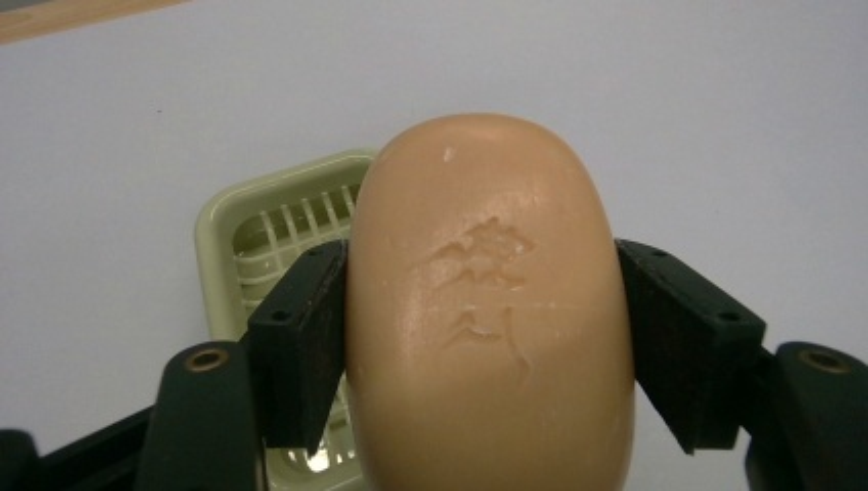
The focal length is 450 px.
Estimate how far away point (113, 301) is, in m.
0.188
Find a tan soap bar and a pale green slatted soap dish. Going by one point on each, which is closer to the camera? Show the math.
Tan soap bar: pixel (490, 359), depth ≈ 7.2 cm
Pale green slatted soap dish: pixel (285, 211), depth ≈ 18.7 cm
Depths: 7.2 < 18.7
Answer: tan soap bar
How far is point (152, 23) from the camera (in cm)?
27.2
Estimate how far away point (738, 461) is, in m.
0.161
